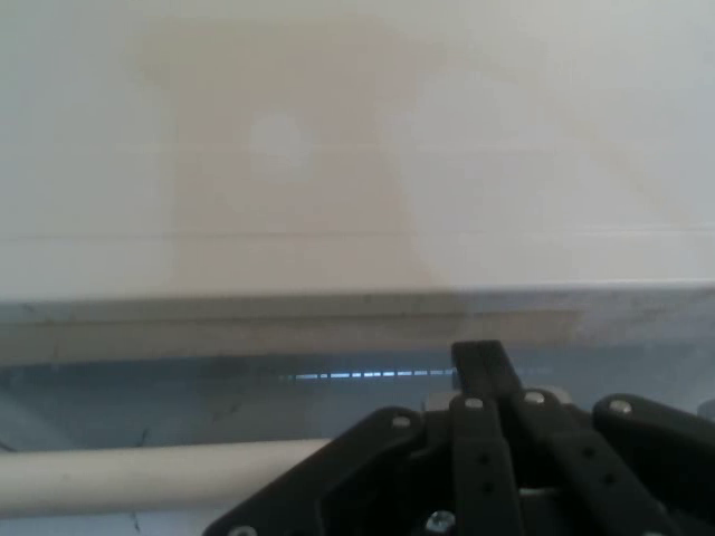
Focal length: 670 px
### Compute the norm of the vector from the spot at pixel [514, 154] to the spot at pixel [127, 465]. I need it in cm. Reply in plain English.
That's roughly 16.1 cm.

### Between the spot at pixel [267, 266] and the spot at pixel [577, 337], what's the distance? I need it in cm. Reply in plain English.
That's roughly 11.4 cm.

### Camera-to-spot at pixel [267, 266] range? I need it in cm. Reply in plain English.
It's roughly 21.4 cm from the lens.

### checking depth order, the spot at pixel [127, 465] or the spot at pixel [584, 95] nearer the camera? Reply in plain English.
The spot at pixel [127, 465] is closer to the camera.

### How far does the camera sit from the spot at pixel [34, 154]? I need it in cm. Reply in plain English.
22.6 cm or so.

### Where along the depth axis is the spot at pixel [486, 193], counting from the camera? I need it in cm. Reply in plain English.
Approximately 23.2 cm.

### Tell me the distance between the camera and the spot at pixel [514, 154]. I need it in cm. Reply in plain English.
Around 24.0 cm.

